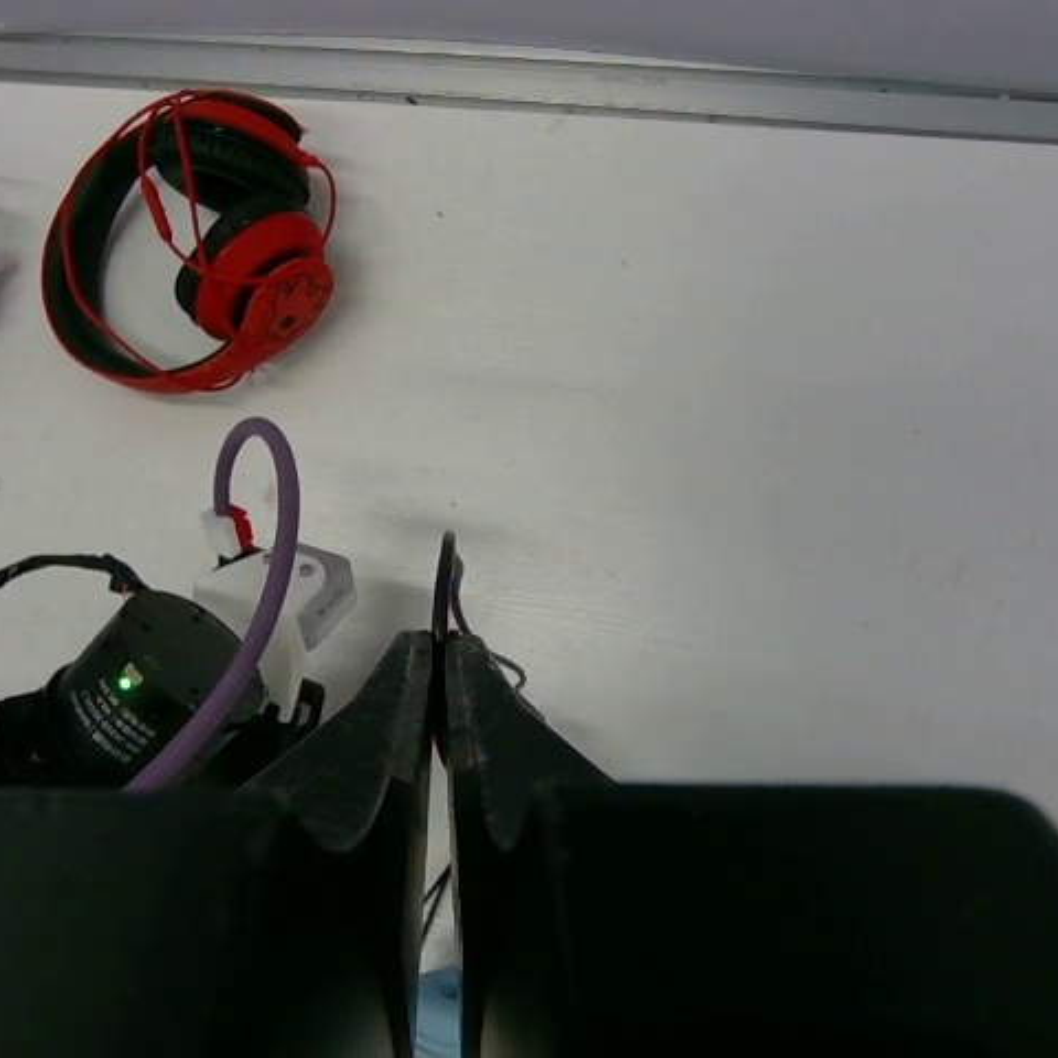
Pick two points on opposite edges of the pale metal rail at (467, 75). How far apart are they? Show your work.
Real size ≈ 3.7 cm
Edge pixels: (466, 106), (470, 45)
Apparent size = √((470 − 466)² + (106 − 45)²) = 61 px
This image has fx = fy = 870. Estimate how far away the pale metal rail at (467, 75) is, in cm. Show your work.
Depth = focal length × real size / apparent size = 870 × 3.7 / 61 = 52.8 cm
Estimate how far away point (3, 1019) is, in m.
0.029
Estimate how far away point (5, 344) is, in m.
0.572
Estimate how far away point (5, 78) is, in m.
0.613
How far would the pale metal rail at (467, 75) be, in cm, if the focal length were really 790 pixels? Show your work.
Depth = focal length × real size / apparent size = 790 × 3.7 / 61 = 47.9 cm
